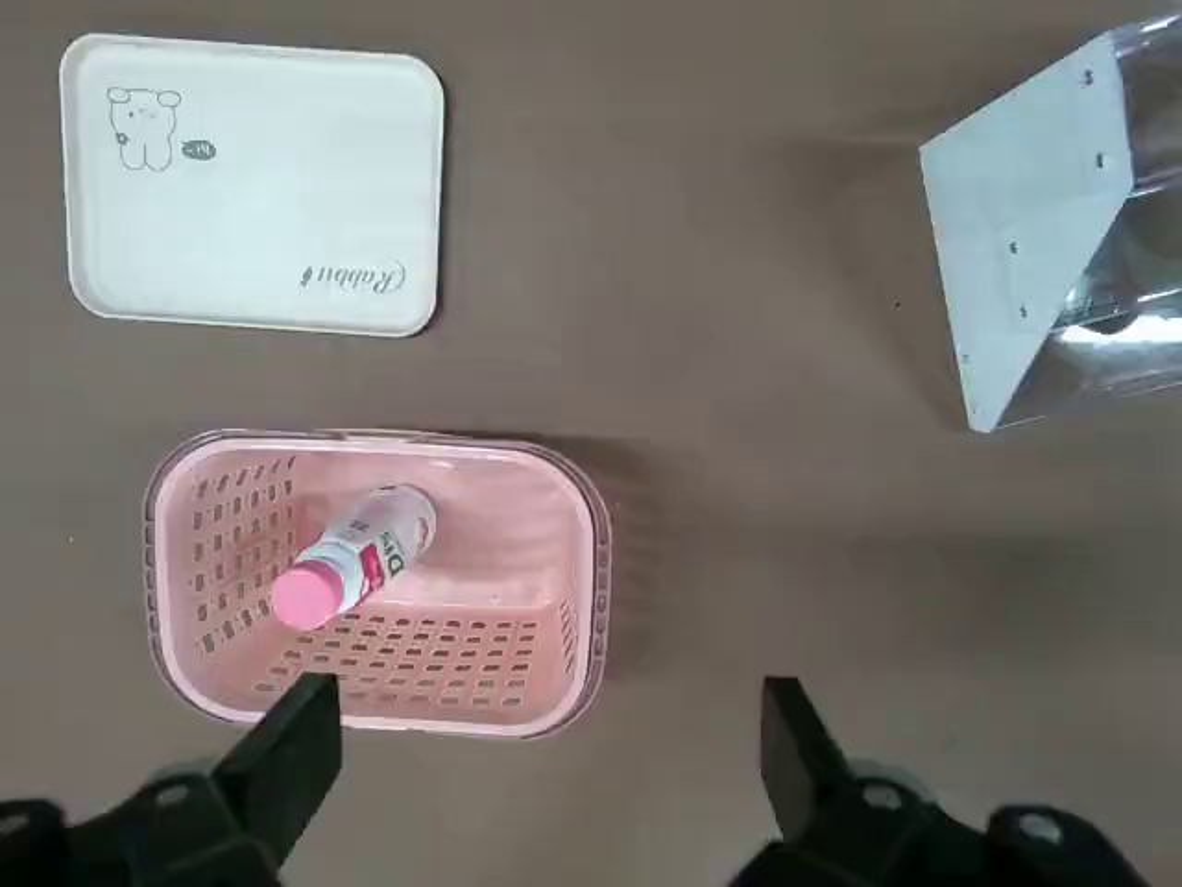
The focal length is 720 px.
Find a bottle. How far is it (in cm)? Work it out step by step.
Location: (351, 557)
Edges: (328, 527), (379, 588)
Span in pixels = √((379 - 328)² + (588 - 527)²) = 80 px
Actual span ≈ 5.3 cm
Depth = focal length × actual span / span in pixels = 720 × 5.3 / 80 = 47.7 cm
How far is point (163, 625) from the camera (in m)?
0.463
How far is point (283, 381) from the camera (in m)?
0.613
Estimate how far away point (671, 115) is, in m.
0.578
